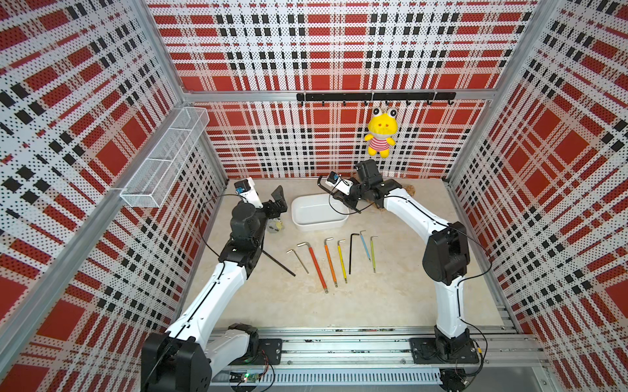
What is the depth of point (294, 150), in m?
1.167
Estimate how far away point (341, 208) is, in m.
1.132
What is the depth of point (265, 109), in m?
0.985
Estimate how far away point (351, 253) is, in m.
0.975
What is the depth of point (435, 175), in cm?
125.9
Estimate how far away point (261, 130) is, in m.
1.068
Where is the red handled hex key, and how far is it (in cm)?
(313, 256), 96.2 cm
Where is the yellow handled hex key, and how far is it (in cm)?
(341, 258), 95.7 cm
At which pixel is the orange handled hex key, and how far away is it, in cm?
(330, 262), 94.2 cm
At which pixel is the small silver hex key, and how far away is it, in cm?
(291, 250), 97.7 cm
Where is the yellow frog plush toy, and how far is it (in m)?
(382, 125), 0.930 m
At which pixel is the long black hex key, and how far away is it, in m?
(263, 252), 0.976 m
